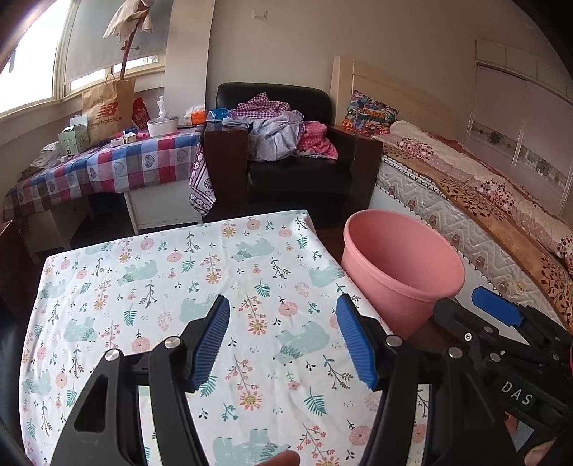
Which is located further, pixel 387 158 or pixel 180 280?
pixel 387 158

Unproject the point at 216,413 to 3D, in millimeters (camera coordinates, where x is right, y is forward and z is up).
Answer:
(-65, 145, -165)

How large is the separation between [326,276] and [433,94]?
2551mm

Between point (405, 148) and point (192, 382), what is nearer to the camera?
point (192, 382)

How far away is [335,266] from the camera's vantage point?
12.27 inches

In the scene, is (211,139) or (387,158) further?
(387,158)

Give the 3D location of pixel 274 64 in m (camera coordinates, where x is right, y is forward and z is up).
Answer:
(-0.086, 1.275, 1.240)

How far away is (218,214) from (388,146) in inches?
44.09

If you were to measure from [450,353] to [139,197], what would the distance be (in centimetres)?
117.0

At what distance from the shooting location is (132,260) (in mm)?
286

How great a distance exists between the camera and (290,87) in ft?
4.324

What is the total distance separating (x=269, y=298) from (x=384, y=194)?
114.3 centimetres

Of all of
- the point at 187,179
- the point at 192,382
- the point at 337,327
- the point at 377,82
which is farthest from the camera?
the point at 377,82

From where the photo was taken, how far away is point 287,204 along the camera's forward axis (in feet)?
3.560

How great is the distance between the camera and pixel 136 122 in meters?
1.123

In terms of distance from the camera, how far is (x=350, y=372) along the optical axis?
0.192 meters

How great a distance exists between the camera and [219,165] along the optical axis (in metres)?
0.891

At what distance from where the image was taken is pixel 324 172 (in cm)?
110.7

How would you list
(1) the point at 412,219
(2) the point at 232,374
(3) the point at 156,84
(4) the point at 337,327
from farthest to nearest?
1. (3) the point at 156,84
2. (1) the point at 412,219
3. (4) the point at 337,327
4. (2) the point at 232,374

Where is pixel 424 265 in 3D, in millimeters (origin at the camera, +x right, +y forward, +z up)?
(288, 392, -65)

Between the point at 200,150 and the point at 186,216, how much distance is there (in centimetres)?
35.4

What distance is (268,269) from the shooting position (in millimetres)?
311

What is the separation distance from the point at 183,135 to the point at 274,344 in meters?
0.948
